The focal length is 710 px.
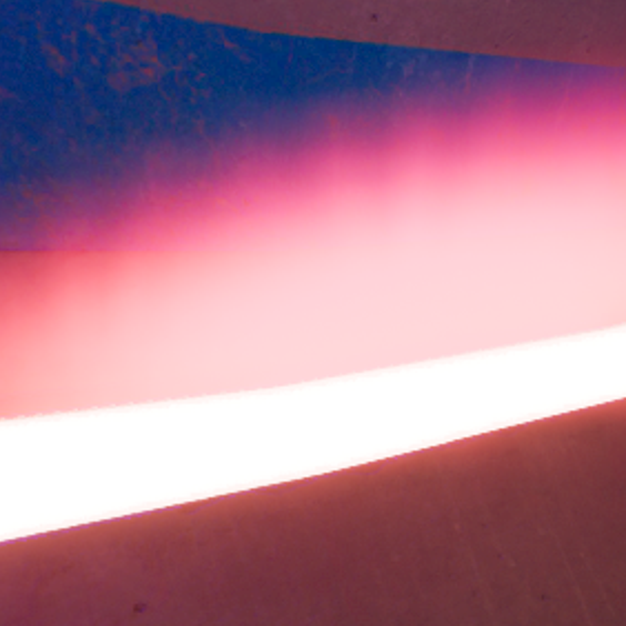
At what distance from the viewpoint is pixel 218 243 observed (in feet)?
17.3

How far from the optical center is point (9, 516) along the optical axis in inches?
180

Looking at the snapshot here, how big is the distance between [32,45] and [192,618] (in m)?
3.55

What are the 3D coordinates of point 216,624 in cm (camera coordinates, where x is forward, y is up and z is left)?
(418, -186, 56)

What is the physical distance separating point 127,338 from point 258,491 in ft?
4.32

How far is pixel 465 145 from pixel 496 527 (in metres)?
3.30

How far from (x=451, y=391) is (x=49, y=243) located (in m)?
3.46

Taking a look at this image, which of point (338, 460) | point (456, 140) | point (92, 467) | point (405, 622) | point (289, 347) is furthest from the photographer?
point (456, 140)

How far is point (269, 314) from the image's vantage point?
5.30 m

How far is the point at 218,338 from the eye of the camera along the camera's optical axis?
506 centimetres

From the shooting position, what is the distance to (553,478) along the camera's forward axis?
5.60m

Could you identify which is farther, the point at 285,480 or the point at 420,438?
the point at 420,438

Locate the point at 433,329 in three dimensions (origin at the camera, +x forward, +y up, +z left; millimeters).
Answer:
(5823, -150, -1022)

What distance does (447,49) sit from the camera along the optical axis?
595cm

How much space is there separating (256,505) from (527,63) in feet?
14.7

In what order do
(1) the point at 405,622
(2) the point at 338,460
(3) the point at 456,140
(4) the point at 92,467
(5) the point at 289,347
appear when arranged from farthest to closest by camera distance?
(3) the point at 456,140, (2) the point at 338,460, (5) the point at 289,347, (4) the point at 92,467, (1) the point at 405,622

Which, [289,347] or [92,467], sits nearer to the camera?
[92,467]

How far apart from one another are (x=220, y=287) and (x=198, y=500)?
1498mm

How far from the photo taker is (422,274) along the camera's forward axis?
5.93 metres

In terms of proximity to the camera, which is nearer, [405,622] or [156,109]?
[405,622]

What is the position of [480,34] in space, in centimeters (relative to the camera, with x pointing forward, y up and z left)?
(602, 231, -143)

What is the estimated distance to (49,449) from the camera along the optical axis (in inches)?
190

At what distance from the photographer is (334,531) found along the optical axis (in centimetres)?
480
